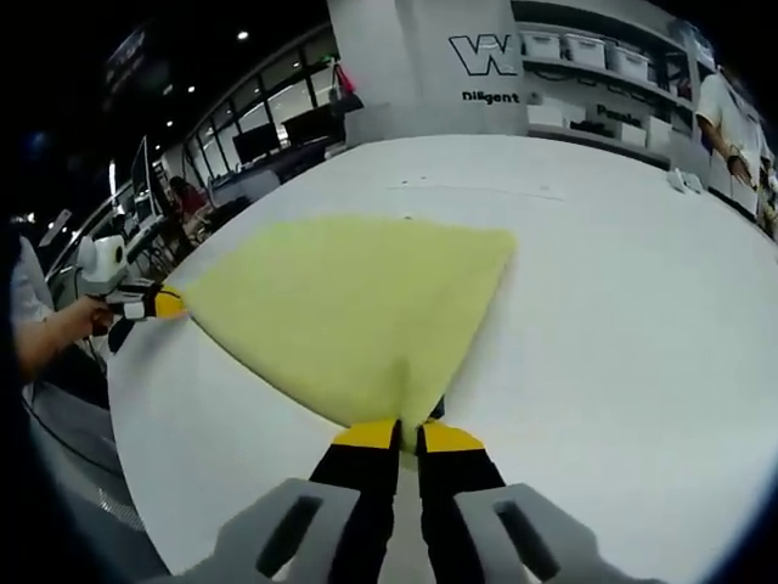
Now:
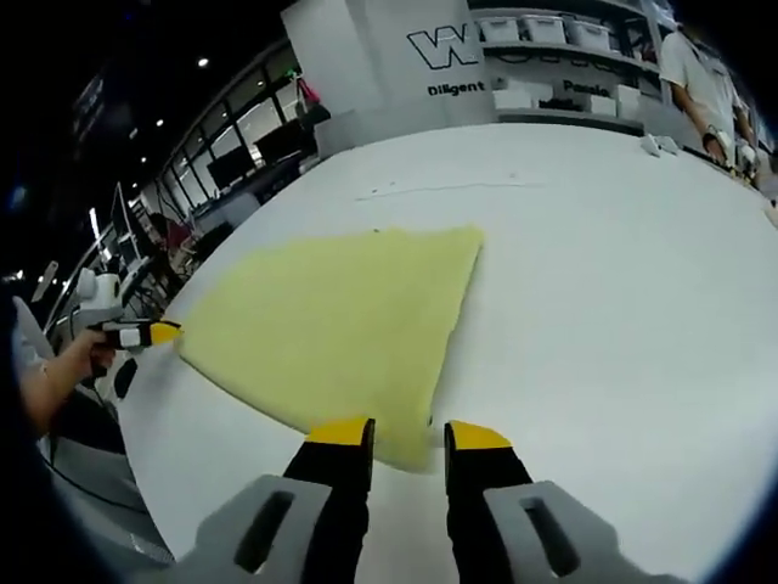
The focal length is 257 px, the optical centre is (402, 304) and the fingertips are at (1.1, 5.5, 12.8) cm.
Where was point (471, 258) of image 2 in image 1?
[502, 260]
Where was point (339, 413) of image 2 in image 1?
[352, 393]
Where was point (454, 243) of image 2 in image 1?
[486, 243]
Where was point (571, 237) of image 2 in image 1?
[598, 254]
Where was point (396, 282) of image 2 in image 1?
[426, 270]
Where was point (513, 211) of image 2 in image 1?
[544, 220]
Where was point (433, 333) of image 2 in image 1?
[456, 329]
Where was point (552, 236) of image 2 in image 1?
[580, 250]
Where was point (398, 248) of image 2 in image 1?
[428, 238]
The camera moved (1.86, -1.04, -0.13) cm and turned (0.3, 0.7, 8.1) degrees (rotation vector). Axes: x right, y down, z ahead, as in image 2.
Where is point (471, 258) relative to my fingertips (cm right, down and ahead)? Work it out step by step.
Match in image 1: (502, 260)
Lens distortion: too large to triangulate
Depth by eye ≈ 20.7 cm
Right of the camera ≈ 5.7 cm
Down from the camera ≈ -3.8 cm
Offset = (right, down, depth) − fingertips = (5.7, -3.8, 20.7) − (1.1, 5.5, 12.8) = (4.6, -9.3, 7.9) cm
Is that point where the fingertips would close? no
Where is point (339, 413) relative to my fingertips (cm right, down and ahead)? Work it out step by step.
Match in image 1: (352, 393)
Lens distortion: too large to triangulate
Depth by eye ≈ 15.1 cm
Right of the camera ≈ -4.0 cm
Down from the camera ≈ 7.0 cm
Offset = (right, down, depth) − fingertips = (-4.0, 7.0, 15.1) − (1.1, 5.5, 12.8) = (-5.1, 1.5, 2.3) cm
Is that point where the fingertips would close? no
